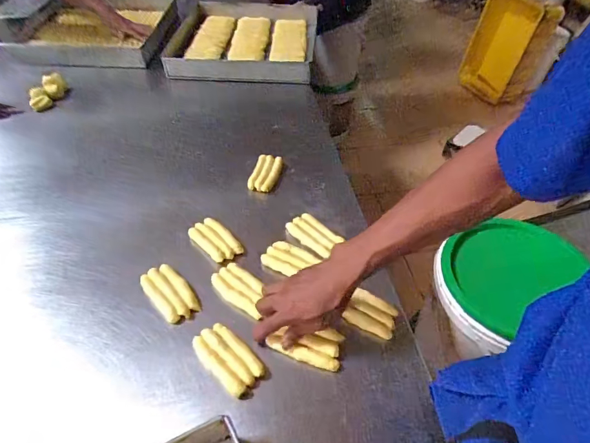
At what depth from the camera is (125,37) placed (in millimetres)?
1295

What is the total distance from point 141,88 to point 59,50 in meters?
0.257

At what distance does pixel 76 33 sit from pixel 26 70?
0.336 metres

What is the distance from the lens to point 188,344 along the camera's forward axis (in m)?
0.566

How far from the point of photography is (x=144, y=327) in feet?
1.907

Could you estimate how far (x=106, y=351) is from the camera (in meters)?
0.551

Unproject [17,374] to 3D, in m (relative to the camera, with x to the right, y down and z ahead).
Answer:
(-0.400, 0.221, 0.563)

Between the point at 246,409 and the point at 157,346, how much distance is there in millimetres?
161

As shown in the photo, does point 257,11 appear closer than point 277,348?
No

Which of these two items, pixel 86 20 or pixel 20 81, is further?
pixel 86 20

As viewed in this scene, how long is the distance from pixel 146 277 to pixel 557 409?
544 millimetres

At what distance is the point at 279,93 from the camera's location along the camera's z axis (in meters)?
1.110

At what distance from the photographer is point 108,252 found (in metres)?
0.672

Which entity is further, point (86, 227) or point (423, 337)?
point (423, 337)

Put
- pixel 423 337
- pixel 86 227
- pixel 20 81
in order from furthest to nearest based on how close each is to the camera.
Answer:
pixel 20 81 → pixel 423 337 → pixel 86 227

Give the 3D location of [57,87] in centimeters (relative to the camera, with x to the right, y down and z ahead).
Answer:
(-63.7, -36.0, 105.1)

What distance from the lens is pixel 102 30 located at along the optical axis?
1.309 metres

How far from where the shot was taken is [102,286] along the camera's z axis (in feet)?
2.073

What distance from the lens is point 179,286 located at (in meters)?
0.610

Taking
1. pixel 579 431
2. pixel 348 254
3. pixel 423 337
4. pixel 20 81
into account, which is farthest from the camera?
pixel 20 81

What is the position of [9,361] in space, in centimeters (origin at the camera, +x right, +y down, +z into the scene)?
(-43.0, 21.0, 58.9)

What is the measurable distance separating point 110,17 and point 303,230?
107.7 centimetres

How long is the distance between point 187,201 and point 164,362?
306 mm
